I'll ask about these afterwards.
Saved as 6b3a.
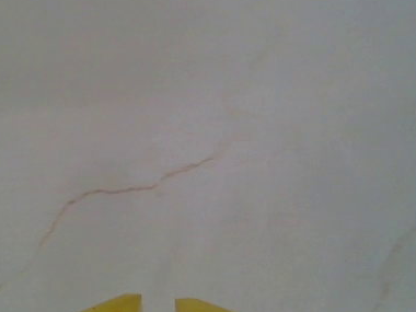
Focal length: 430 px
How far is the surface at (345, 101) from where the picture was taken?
0.223 m
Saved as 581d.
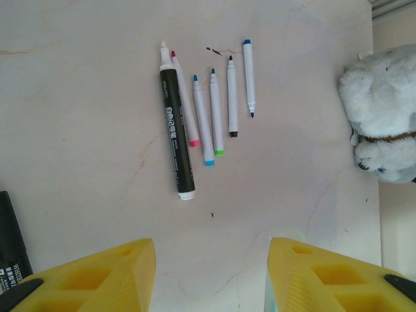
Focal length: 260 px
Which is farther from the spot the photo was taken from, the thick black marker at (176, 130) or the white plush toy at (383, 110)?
the white plush toy
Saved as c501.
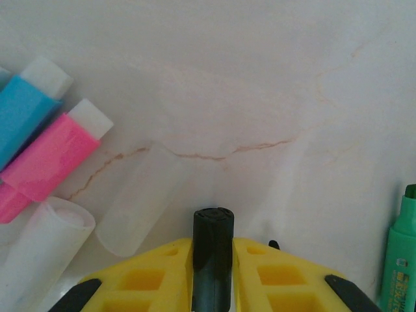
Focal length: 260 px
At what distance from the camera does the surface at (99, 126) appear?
0.075 m
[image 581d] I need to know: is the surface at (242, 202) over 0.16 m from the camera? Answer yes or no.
yes
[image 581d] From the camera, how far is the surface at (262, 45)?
0.317 m
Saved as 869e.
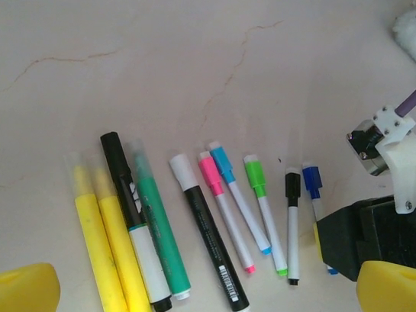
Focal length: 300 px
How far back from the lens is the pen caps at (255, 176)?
0.287 m
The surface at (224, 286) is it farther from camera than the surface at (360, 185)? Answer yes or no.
no
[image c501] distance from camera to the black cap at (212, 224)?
0.087 m
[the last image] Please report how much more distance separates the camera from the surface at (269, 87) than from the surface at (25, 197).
0.133 m
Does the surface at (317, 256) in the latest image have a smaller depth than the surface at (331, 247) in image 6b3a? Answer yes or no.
no
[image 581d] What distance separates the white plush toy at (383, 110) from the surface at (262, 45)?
0.252 m
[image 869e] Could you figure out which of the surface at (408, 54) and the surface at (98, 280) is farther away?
the surface at (408, 54)
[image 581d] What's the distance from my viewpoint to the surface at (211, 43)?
0.263 m
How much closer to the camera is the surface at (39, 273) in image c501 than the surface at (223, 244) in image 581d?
0.186 m
